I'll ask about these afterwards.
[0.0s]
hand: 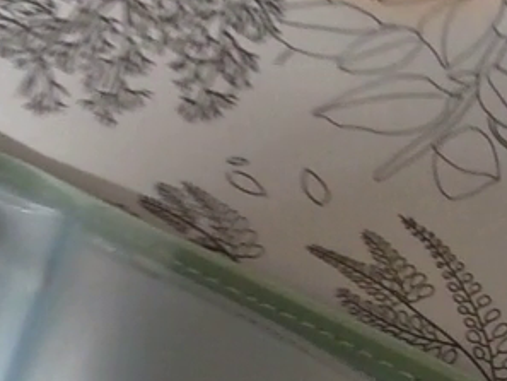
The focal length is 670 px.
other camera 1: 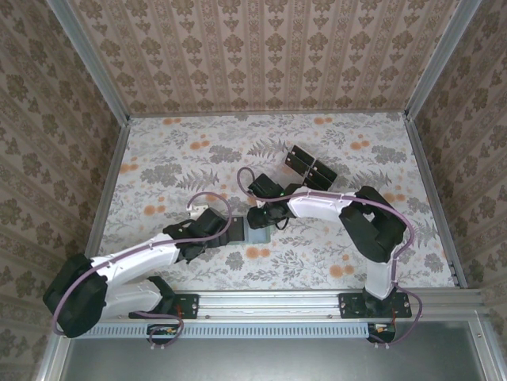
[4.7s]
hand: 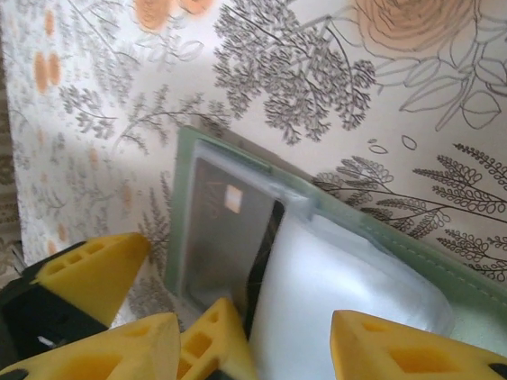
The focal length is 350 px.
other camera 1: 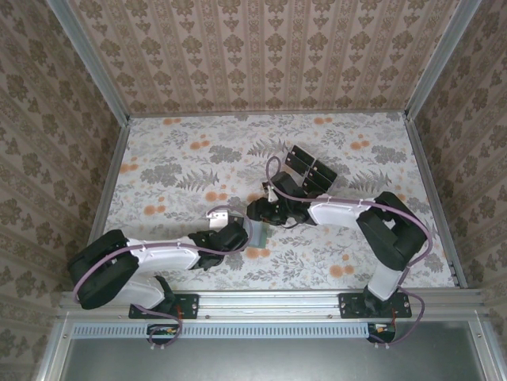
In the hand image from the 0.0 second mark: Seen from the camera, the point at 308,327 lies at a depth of 0.100 m.
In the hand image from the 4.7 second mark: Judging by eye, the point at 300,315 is 0.125 m from the camera.
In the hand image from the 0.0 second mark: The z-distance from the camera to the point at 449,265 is 0.097 m.
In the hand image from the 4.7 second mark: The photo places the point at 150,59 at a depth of 0.205 m.
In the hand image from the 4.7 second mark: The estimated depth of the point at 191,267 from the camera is 0.193 m.
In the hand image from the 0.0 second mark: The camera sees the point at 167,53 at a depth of 0.103 m.
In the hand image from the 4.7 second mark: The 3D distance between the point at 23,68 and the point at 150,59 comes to 0.271 m.
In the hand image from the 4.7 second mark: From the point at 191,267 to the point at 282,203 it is 0.082 m.
